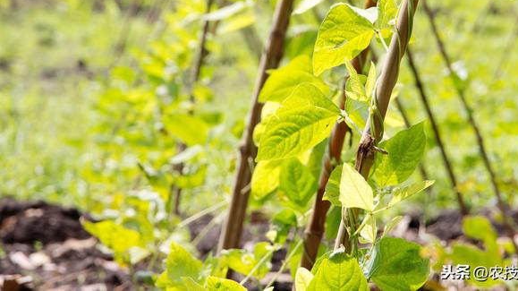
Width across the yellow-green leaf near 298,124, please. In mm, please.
70 mm

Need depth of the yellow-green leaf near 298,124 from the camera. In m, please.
1.196 m

